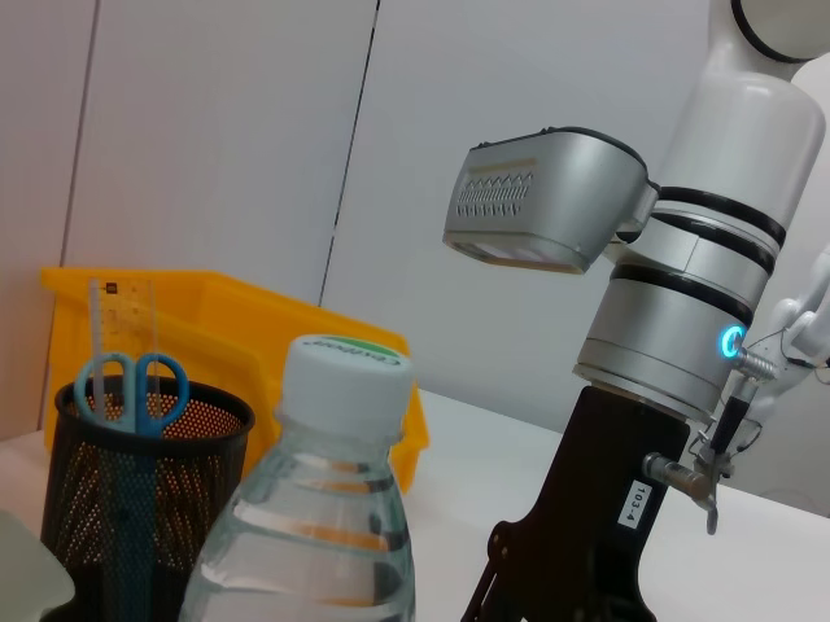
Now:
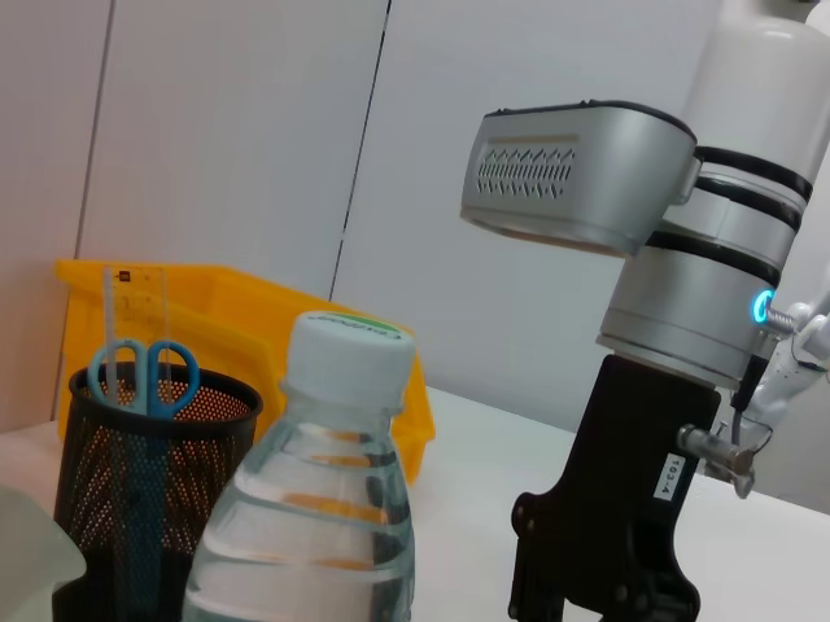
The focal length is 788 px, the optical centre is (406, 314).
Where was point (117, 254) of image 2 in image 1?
[104, 260]
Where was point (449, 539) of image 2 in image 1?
[443, 549]
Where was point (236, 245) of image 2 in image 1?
[225, 249]
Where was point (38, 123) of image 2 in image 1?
[21, 129]
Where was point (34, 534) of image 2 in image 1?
[20, 556]
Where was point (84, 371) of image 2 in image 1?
[71, 386]
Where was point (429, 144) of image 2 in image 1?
[420, 144]
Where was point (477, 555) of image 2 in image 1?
[472, 565]
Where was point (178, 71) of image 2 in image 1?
[165, 74]
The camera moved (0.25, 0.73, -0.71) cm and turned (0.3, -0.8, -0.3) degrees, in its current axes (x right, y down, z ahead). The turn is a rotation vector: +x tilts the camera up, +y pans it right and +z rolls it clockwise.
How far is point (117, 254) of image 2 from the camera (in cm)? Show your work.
Same point in image 1: (104, 260)
Lens distortion: small
Corrected for the turn = (104, 260) rotated by (-0.3, 0.8, 0.3) degrees = (117, 263)
Disparity in y = 263 - 254 = 9 px, too small to triangulate
Estimated depth ~ 56.9 cm
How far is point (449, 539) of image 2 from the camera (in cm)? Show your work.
Same point in image 1: (443, 549)
Lens distortion: small
Corrected for the turn = (443, 549) rotated by (-0.3, 0.8, 0.3) degrees = (453, 554)
Disparity in y = 554 - 539 = 15 px
Pixels from centre = 554 - 314 = 240 px
Depth = (focal length * move down - pixels from centre * move ahead) / disparity = (788 * 0.73 - 240 * (-0.71)) / 15 = (575.24 - (-170.4)) / 15 = 745.64 / 15 = 49.7 cm
